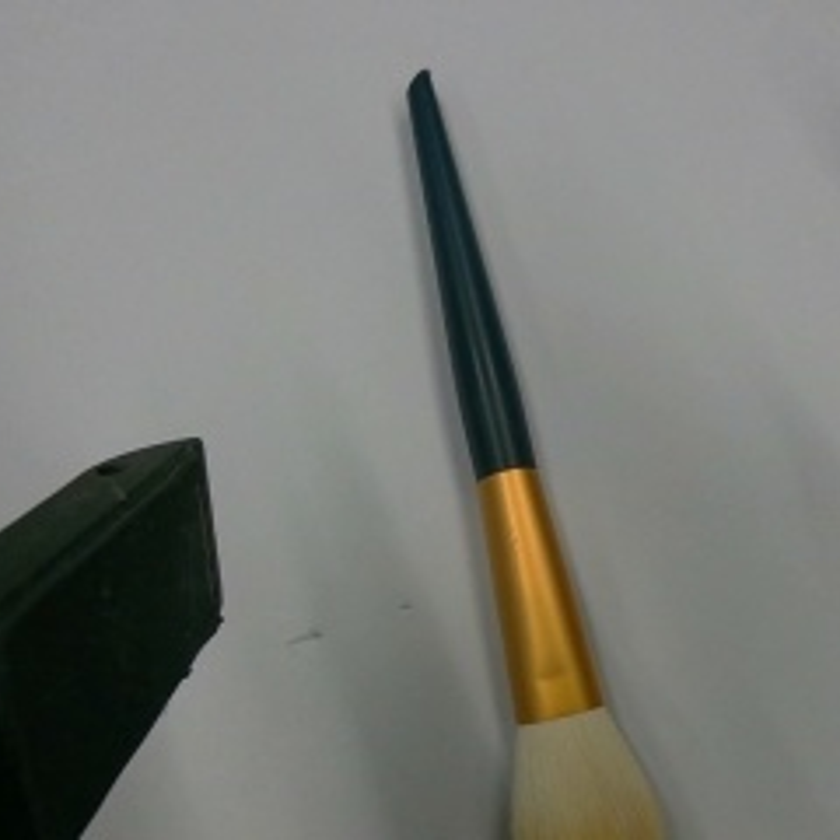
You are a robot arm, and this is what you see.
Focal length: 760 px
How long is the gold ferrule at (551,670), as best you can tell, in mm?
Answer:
45 mm
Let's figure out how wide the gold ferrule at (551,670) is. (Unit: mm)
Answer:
13 mm
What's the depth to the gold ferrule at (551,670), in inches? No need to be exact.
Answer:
5 in
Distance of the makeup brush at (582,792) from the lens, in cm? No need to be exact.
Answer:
12 cm
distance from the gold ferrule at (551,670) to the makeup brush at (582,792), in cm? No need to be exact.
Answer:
2 cm
